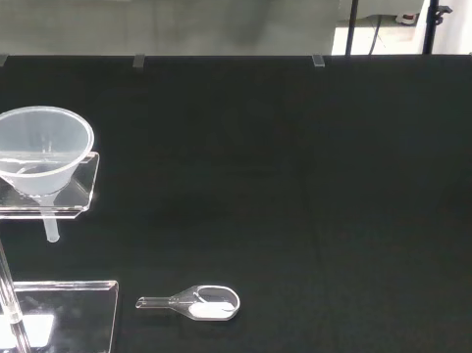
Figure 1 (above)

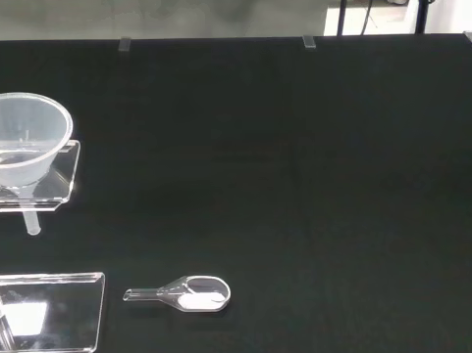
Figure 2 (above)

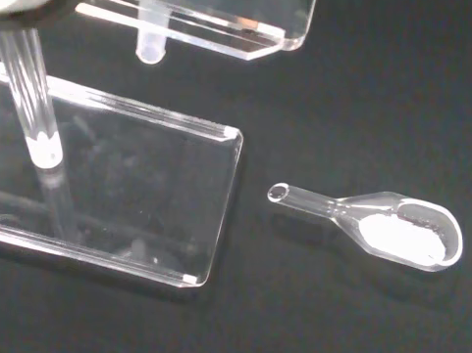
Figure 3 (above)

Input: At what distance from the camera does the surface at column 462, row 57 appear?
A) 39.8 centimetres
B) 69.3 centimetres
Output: A
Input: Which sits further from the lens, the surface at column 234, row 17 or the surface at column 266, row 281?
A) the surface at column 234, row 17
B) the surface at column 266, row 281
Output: B
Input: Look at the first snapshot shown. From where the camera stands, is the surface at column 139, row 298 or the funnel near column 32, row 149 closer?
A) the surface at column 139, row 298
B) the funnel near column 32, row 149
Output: B
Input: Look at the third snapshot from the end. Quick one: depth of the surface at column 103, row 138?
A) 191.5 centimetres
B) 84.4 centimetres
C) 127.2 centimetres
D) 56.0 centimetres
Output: B
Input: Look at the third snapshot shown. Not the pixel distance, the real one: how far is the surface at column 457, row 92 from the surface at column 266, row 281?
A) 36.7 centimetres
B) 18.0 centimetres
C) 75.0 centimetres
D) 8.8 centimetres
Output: B
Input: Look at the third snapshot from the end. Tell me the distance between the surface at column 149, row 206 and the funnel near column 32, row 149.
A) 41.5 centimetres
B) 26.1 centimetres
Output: B
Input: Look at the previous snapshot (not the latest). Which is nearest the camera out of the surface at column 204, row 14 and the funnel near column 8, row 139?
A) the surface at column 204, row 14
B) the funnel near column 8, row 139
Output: B
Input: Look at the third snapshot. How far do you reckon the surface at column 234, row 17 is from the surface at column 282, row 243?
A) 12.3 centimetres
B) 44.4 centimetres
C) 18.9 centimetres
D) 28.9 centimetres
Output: C
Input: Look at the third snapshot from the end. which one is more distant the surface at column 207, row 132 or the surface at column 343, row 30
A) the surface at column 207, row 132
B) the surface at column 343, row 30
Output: B
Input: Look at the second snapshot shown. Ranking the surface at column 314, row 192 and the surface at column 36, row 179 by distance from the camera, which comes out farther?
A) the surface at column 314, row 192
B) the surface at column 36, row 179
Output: A
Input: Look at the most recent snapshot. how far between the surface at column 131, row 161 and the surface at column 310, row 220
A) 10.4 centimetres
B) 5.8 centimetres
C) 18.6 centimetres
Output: A
